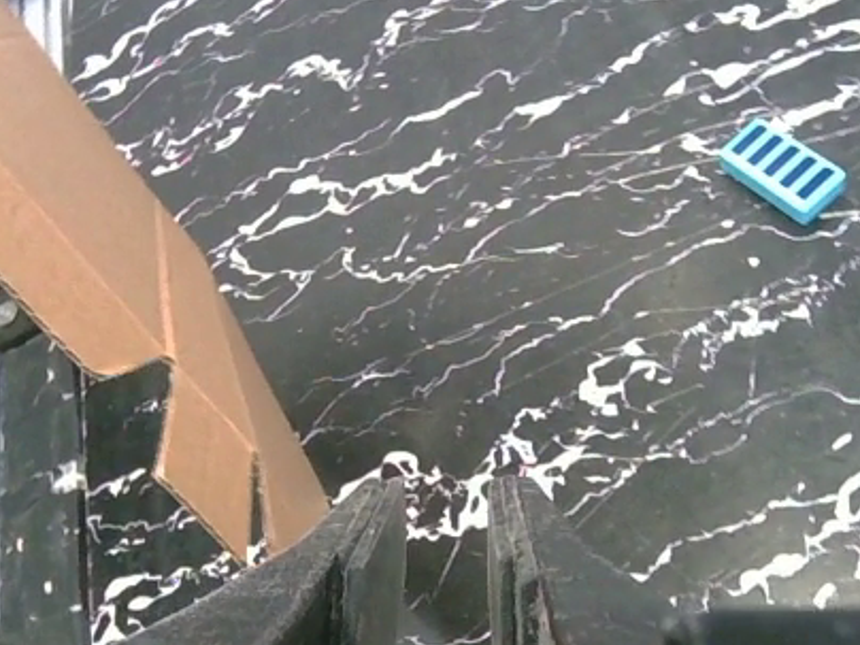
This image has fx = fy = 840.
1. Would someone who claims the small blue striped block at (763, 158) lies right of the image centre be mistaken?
No.
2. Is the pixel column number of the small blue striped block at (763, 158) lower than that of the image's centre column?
No.
